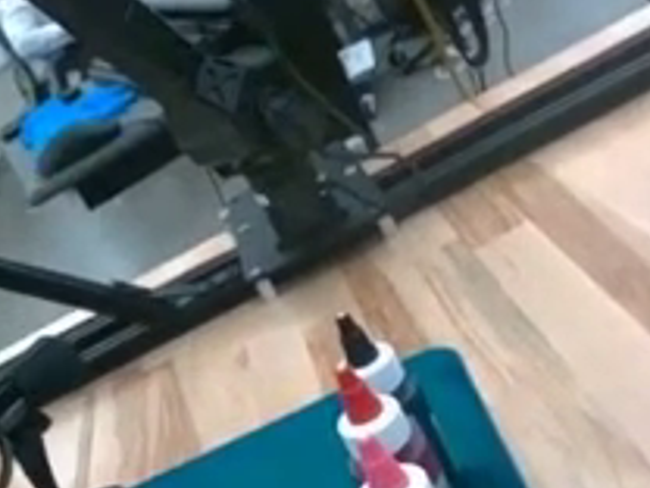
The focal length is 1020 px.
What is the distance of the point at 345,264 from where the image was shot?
0.807 meters

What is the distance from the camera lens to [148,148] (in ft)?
4.207

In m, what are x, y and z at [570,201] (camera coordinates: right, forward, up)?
(0.164, 0.732, 0.026)

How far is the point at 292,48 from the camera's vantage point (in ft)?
4.557

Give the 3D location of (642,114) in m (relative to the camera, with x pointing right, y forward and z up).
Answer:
(0.229, 0.799, 0.092)

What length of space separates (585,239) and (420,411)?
0.833 ft

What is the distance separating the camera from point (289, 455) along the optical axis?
1.686 feet

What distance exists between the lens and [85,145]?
1.276m

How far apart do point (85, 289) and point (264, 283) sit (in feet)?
0.485

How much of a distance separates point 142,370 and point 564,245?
342 mm

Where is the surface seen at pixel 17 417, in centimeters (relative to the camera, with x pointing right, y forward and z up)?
(-17.3, 54.5, -9.7)

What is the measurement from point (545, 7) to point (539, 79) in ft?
9.793

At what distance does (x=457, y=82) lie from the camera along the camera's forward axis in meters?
2.118

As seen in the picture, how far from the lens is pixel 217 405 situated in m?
0.702

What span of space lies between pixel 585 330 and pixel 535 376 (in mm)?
43

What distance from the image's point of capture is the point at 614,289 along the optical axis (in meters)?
0.613

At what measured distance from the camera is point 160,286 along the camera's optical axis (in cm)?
91.3

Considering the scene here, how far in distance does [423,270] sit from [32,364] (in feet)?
0.991
